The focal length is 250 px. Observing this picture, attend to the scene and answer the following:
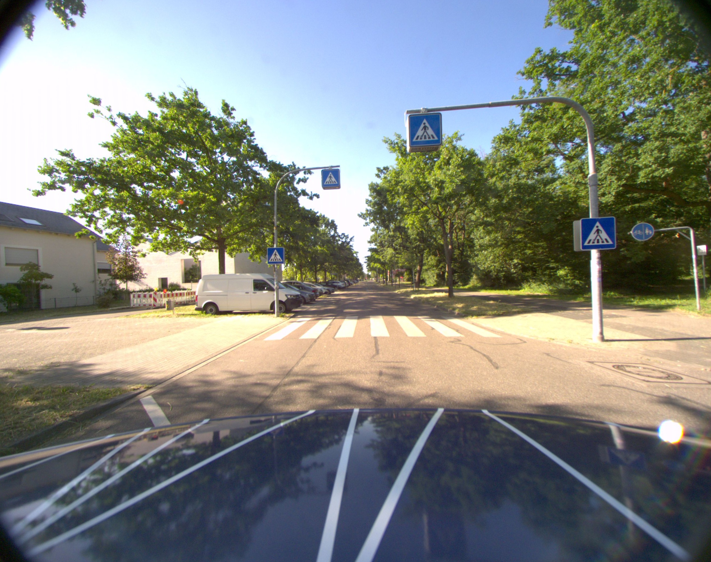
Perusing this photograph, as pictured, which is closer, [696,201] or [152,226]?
[152,226]

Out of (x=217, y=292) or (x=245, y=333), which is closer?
(x=245, y=333)

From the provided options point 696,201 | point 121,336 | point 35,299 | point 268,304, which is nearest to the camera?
point 121,336

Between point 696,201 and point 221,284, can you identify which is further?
point 696,201

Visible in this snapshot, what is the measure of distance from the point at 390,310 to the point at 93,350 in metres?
11.2

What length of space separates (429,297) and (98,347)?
1879 centimetres

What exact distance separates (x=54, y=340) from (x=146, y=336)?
9.32 ft

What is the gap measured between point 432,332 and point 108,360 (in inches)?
335

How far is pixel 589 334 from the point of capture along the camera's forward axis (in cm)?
630

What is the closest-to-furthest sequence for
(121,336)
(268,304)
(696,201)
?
(121,336), (268,304), (696,201)

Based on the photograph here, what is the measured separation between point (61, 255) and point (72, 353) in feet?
85.8

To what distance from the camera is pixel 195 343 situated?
7.32 metres

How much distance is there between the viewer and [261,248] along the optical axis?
1038 inches

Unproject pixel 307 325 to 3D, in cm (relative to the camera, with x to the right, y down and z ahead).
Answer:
(-193, 163, 979)

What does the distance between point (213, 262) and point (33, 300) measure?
78.3ft

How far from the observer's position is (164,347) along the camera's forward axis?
696 cm

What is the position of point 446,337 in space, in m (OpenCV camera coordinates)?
(2.57, 1.53, 7.19)

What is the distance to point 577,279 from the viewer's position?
1663 centimetres

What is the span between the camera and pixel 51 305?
73.1ft

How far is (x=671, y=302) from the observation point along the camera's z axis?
11.3 m

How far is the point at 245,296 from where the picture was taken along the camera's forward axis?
1221cm

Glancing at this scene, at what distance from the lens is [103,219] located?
53.8 ft

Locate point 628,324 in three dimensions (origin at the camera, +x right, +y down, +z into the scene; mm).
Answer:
(8592, 1277, 7911)
